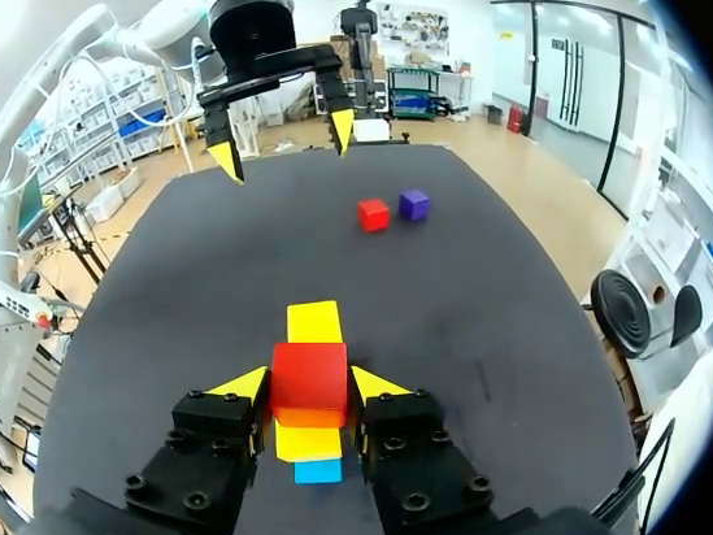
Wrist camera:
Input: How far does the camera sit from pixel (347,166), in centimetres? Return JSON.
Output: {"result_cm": 50.5}
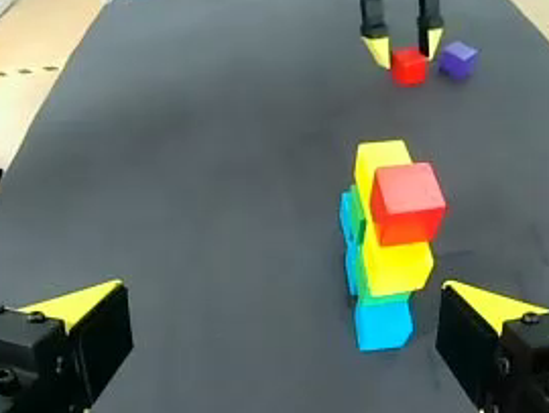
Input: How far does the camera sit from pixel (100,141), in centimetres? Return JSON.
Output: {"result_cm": 41.4}
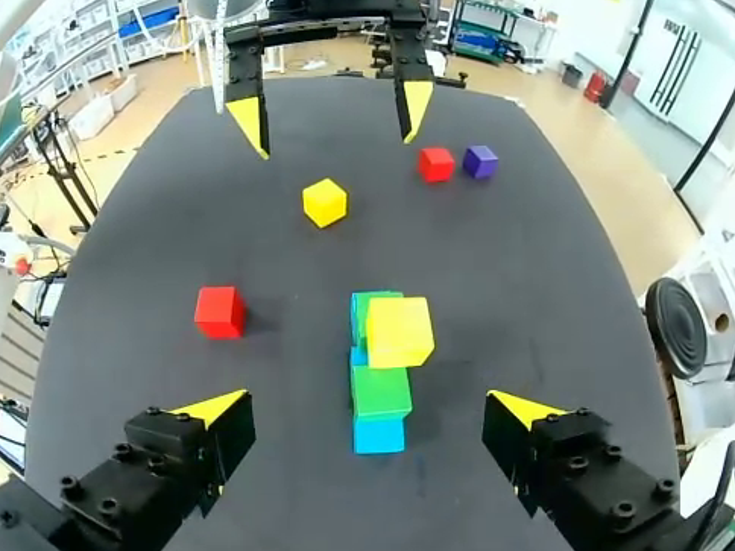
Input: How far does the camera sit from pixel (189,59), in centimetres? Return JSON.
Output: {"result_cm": 269.0}
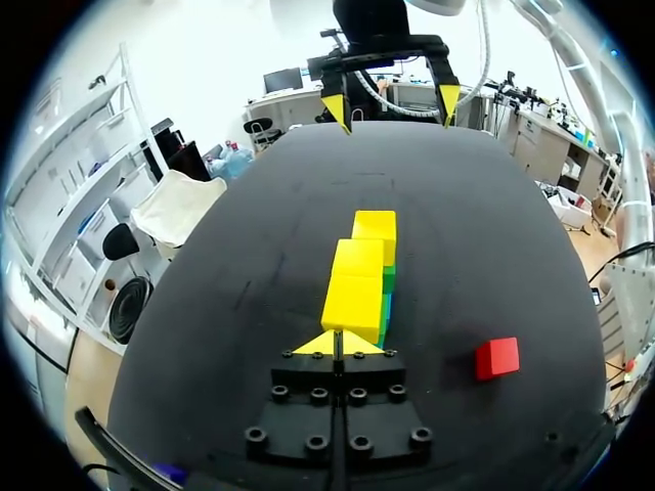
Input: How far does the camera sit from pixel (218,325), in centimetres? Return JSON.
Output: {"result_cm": 20.8}
